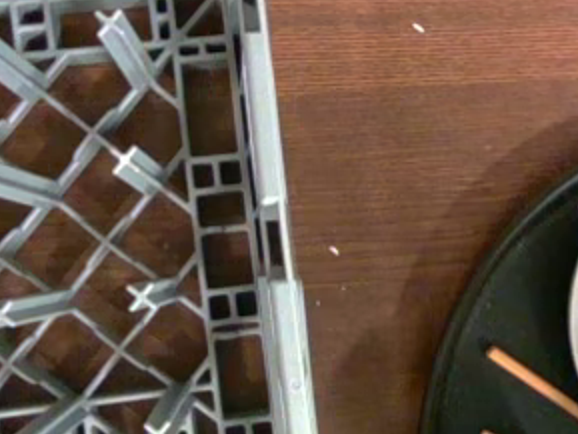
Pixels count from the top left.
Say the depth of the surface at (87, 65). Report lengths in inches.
13.7
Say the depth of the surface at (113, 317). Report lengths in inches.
13.3
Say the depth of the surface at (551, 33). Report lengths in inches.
14.3
